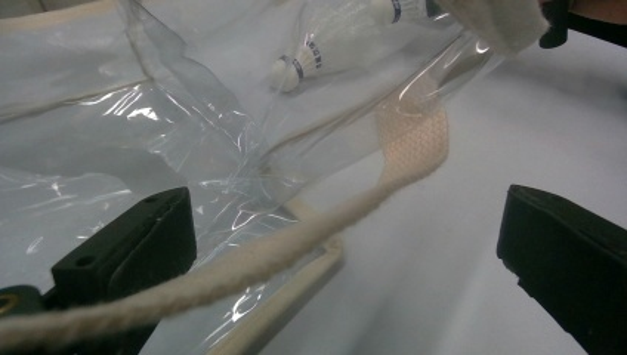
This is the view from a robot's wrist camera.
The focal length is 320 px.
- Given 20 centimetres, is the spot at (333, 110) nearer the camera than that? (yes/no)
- no
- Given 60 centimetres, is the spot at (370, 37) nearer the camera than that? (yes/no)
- yes
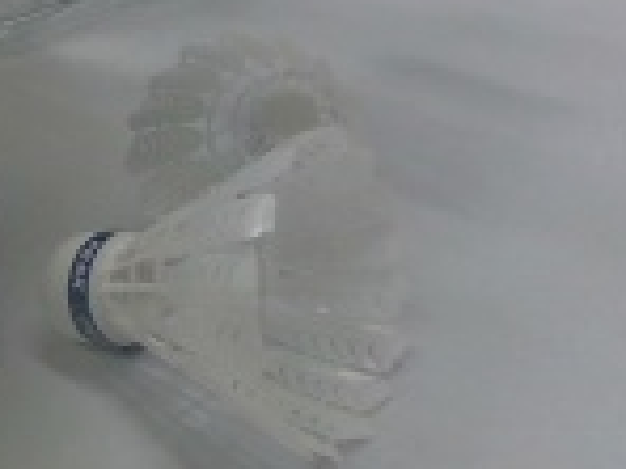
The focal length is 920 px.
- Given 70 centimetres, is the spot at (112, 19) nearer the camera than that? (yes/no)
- yes
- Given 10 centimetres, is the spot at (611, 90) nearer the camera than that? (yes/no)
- no
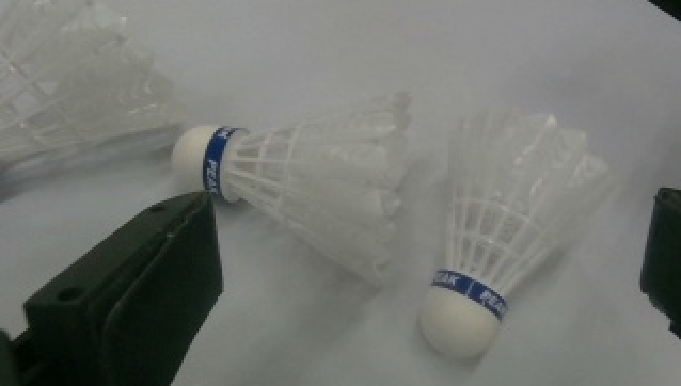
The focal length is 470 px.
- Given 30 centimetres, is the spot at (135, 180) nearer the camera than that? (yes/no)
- yes
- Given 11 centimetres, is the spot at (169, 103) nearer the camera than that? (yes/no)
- no
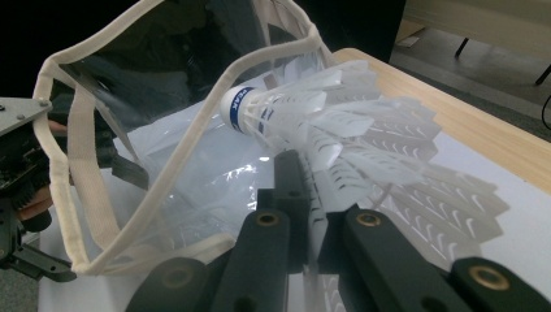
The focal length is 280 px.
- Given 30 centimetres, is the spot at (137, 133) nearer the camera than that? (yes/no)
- no
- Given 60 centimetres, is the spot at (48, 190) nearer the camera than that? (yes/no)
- yes
